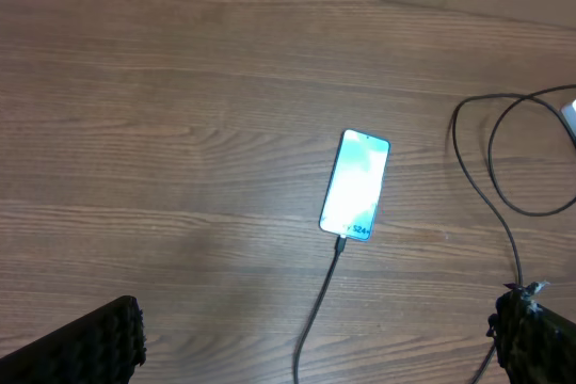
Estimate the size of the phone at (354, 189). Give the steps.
True size: about 15.7 cm
Opposite edges: (343, 235), (368, 134)
Size in pixels = sqrt((368 - 343)^2 + (235 - 134)^2) = 104 px
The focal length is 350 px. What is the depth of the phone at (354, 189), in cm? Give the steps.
Distance = focal length * true size / size in pixels = 350 * 15.7 / 104 = 52.8 cm
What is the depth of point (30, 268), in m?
0.438
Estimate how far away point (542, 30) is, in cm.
62.5
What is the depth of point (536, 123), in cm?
58.9
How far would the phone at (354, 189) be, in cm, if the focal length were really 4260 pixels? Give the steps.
Distance = focal length * true size / size in pixels = 4260 * 15.7 / 104 = 643.1 cm
